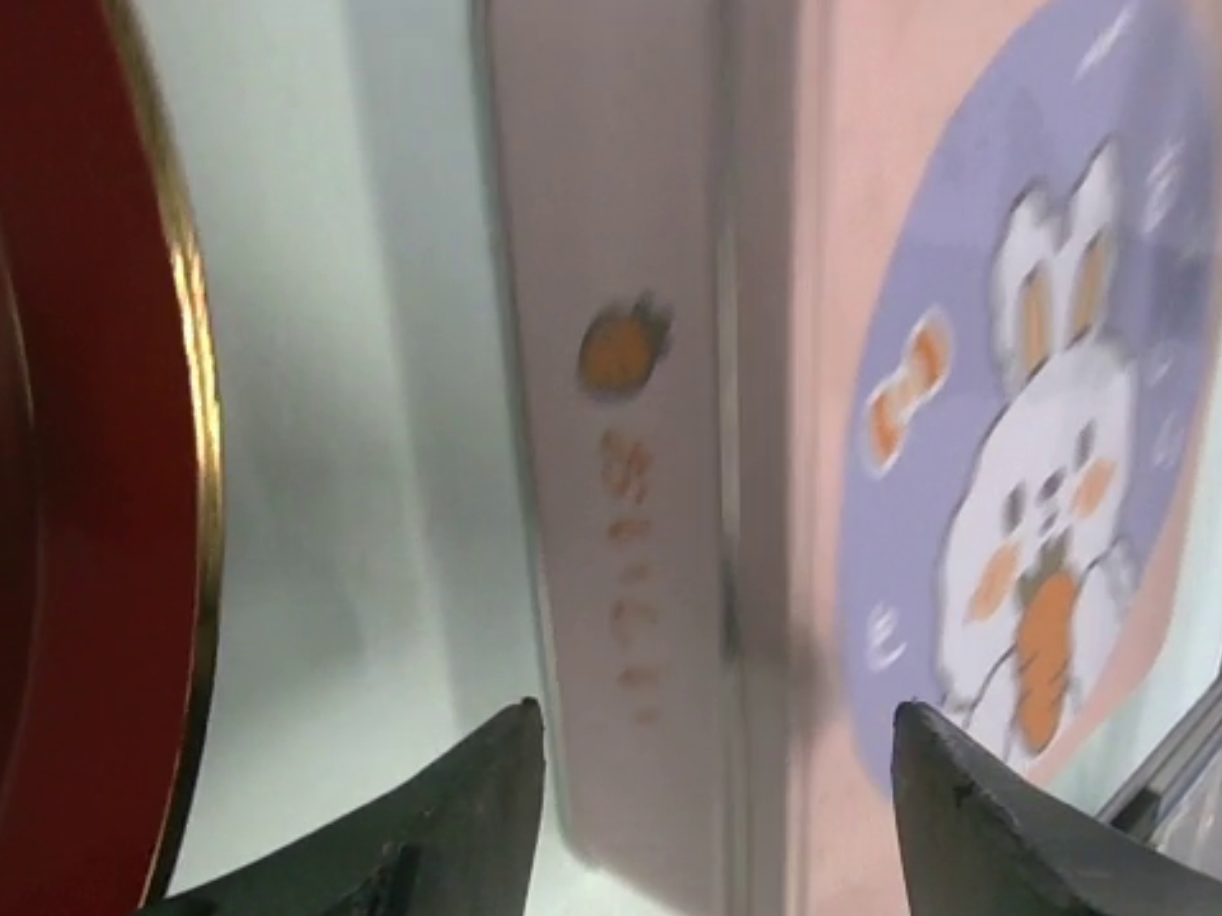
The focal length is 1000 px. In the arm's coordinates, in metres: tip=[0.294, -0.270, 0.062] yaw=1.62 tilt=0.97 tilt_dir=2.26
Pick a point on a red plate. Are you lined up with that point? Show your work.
Red plate: at (57, 651)
Where the gripper would land if it went straight down: (497, 639)
Gap right in the picture ≈ -0.069 m
Gap up in the picture ≈ 0.022 m
Picture right, in the arm's axes = (cos(yaw), sin(yaw)) = (cos(1.62), sin(1.62)) = (-0.049, 0.999)
Picture up, in the arm's axes = (-sin(yaw), cos(yaw)) = (-0.999, -0.049)
Move = gap right * picture right + gap up * picture up = -0.069 * (-0.049, 0.999) + 0.022 * (-0.999, -0.049) = (-0.019, -0.070) m
Goal = tip + move = (0.294, -0.270) + (-0.019, -0.070) = (0.275, -0.340) m
Distance to move = sqrt((-0.019)^2 + (-0.070)^2) = 0.073 m
Lined up (within 0.02 m)? 0.073 >= 0.02, so no
